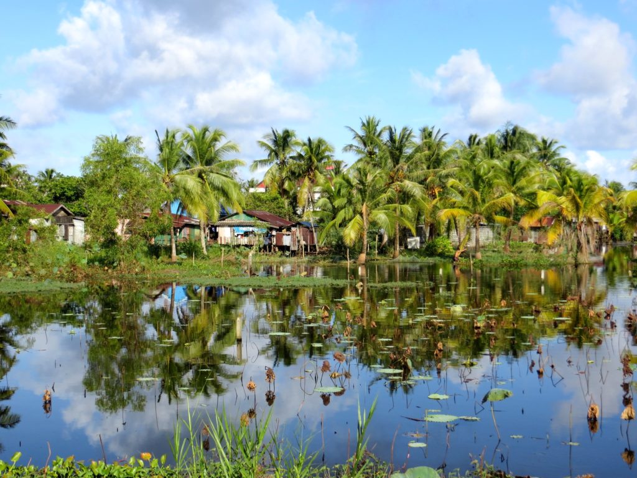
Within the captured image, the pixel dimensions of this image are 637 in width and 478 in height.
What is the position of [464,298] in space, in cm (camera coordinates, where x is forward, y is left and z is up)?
(1925, -466, -189)

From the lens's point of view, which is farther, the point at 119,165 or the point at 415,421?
the point at 119,165

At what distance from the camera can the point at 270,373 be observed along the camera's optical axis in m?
8.77

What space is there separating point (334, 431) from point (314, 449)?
1.98 ft

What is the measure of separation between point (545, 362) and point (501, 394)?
3122mm

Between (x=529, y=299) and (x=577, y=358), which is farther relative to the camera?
(x=529, y=299)

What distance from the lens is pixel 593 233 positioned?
40781 millimetres

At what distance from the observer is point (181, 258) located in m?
34.4

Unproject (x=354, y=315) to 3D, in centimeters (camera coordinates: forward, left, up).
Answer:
(1564, -94, -197)

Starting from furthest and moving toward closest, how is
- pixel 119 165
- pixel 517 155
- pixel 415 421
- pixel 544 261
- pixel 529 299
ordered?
pixel 517 155 > pixel 544 261 > pixel 119 165 > pixel 529 299 > pixel 415 421

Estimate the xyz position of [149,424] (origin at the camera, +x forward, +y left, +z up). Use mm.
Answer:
(7477, 2087, -2287)

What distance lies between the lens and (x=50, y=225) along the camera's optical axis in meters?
27.0

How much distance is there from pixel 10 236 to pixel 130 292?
8009mm

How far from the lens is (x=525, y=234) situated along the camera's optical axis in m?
52.4

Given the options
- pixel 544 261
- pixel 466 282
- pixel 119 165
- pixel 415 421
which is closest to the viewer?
pixel 415 421

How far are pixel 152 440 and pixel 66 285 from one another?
57.0 ft

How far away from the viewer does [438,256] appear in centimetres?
4172

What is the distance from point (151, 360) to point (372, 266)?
25613 mm

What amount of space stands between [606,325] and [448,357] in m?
5.56

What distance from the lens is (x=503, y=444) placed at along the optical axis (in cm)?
674

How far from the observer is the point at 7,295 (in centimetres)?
2027

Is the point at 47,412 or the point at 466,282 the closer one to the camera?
the point at 47,412

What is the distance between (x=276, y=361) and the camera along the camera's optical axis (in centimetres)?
1066
